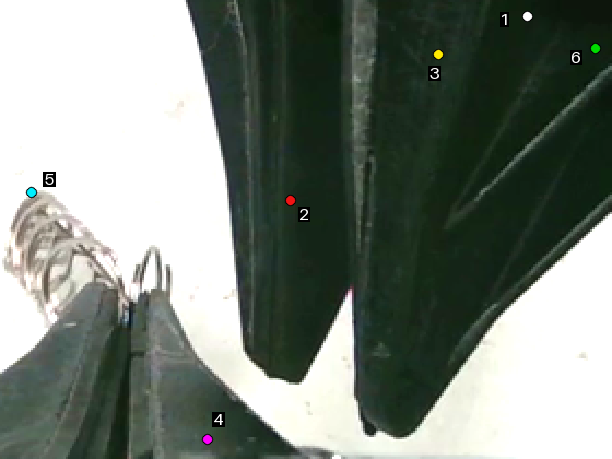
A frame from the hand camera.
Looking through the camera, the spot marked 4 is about 0.080 m away.
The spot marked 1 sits 0.140 m from the camera.
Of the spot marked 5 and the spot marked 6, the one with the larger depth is the spot marked 5.
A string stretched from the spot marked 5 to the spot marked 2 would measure 0.246 m.
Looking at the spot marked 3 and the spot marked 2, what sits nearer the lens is the spot marked 3.
